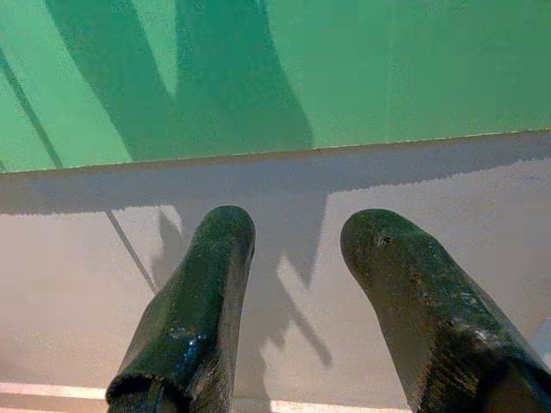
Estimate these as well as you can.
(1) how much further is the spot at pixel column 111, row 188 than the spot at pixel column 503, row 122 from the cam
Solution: 87 mm
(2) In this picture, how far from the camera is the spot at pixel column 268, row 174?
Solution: 278 mm
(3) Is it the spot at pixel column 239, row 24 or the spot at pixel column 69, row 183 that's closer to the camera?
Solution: the spot at pixel column 239, row 24
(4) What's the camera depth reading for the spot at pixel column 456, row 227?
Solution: 294 mm
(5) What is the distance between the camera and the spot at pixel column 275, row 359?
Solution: 498 mm
